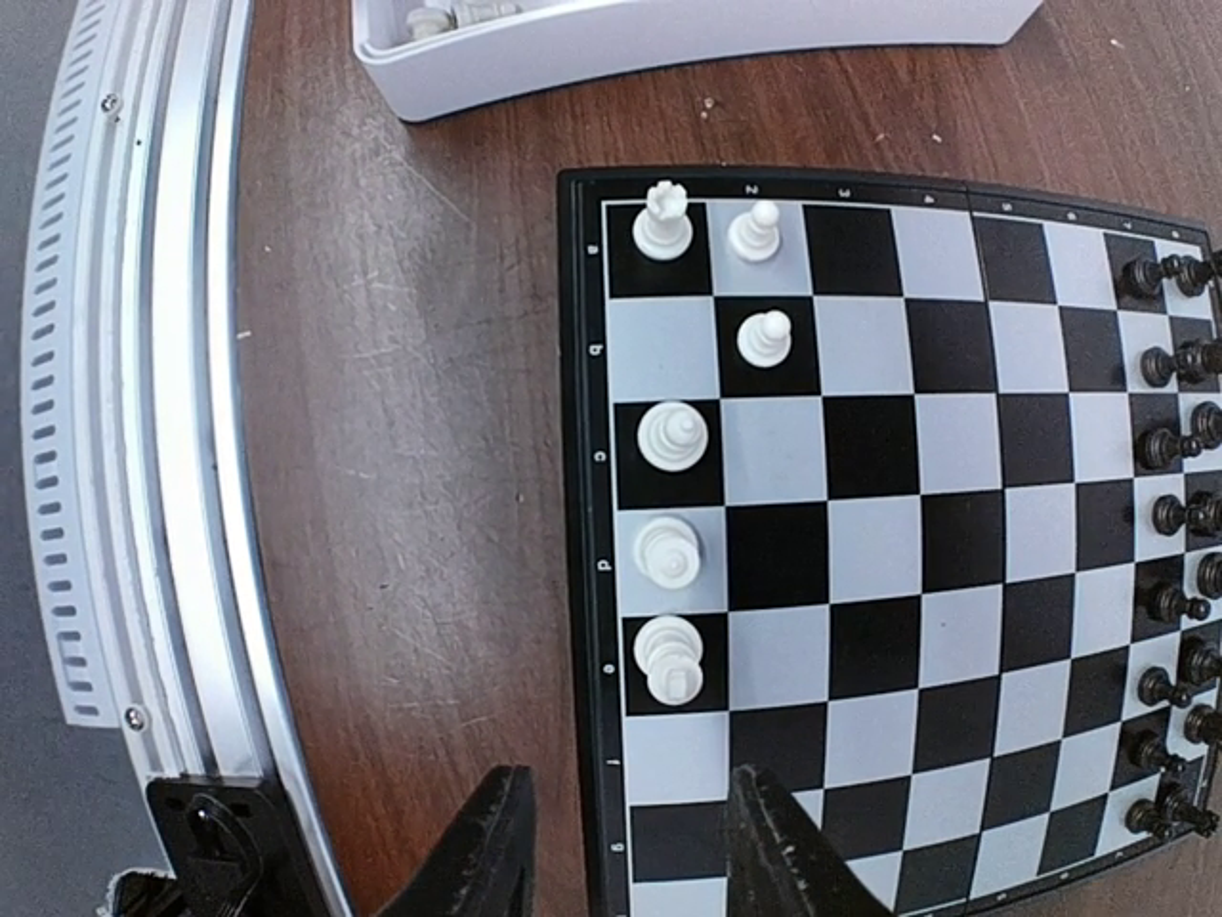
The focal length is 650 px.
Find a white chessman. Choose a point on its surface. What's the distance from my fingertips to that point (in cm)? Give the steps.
Where the fingertips would meet: at (631, 801), depth ≈ 9.2 cm
White chessman: at (663, 230), depth ≈ 18.3 cm
Forward = object depth - fingertip depth = 18.3 - 9.2 = 9.1 cm
Right of the fingertips ≈ 1.1 cm
Down from the fingertips ≈ -12.0 cm
Total distance = sqrt(forward^2 + right^2 + down^2) = sqrt(9.1^2 + 1.1^2 + (-12.0)^2) = 15.1 cm
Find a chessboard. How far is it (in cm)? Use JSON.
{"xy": [875, 447], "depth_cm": 18.9}
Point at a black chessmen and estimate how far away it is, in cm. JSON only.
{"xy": [1156, 686], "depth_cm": 18.0}
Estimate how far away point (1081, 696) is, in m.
0.185
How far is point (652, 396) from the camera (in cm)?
19.0
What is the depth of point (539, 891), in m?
0.199
